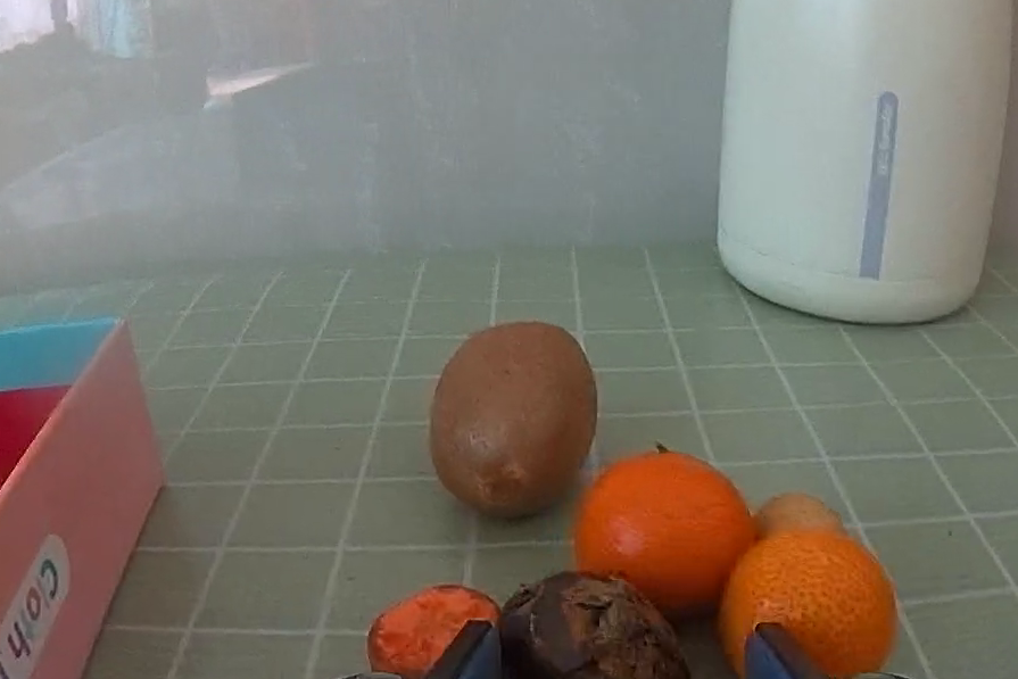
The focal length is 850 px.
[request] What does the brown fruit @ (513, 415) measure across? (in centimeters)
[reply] 4.4 centimeters
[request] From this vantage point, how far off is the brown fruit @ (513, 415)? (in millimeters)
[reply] 214 millimeters
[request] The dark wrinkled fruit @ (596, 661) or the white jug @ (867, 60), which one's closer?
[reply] the dark wrinkled fruit
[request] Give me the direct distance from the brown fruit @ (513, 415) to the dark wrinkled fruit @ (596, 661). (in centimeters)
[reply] 9.0 centimeters
